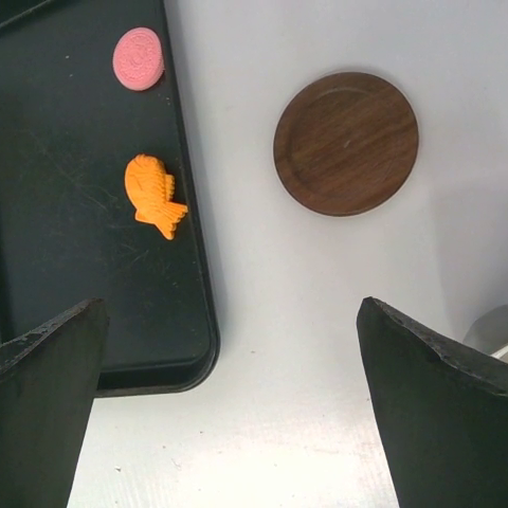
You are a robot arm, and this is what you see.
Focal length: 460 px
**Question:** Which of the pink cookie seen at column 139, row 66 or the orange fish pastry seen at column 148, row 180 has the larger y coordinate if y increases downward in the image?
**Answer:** The orange fish pastry

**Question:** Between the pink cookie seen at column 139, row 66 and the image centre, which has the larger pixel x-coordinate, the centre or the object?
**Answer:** The centre

